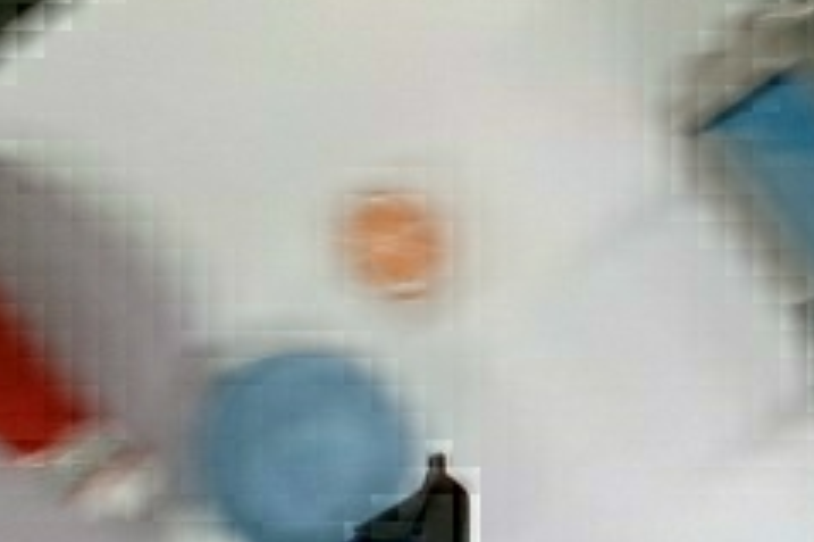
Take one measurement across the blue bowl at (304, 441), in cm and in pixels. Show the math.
True size ~ 9.4 cm
Edge pixels: (224, 509), (373, 383)
Apparent size = sqrt((373 - 224)**2 + (509 - 383)**2) = 195 px
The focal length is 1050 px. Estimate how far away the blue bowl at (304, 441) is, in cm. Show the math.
Depth = focal length * true size / apparent size = 1050 * 9.4 / 195 = 50.6 cm
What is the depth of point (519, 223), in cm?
51.7
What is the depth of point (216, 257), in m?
0.52
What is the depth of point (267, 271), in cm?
51.9
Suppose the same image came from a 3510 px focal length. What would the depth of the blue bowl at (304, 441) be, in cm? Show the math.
Depth = focal length * true size / apparent size = 3510 * 9.4 / 195 = 169.2 cm
